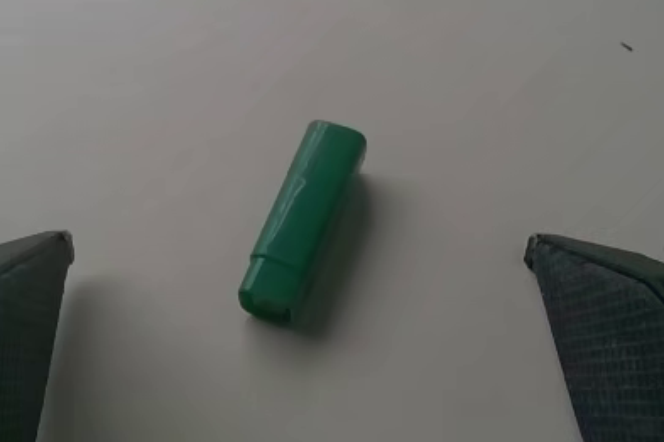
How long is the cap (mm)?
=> 33 millimeters
